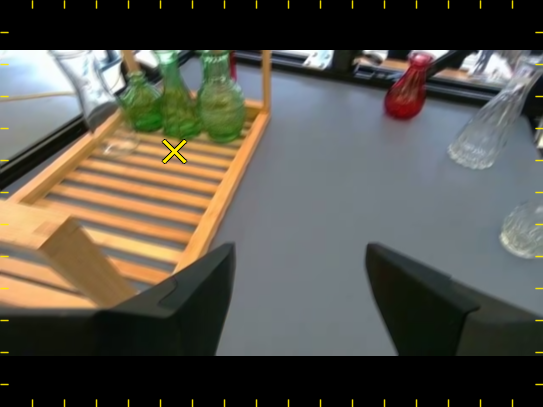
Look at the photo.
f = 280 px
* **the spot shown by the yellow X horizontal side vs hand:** Left
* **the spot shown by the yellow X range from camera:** 41.5 cm
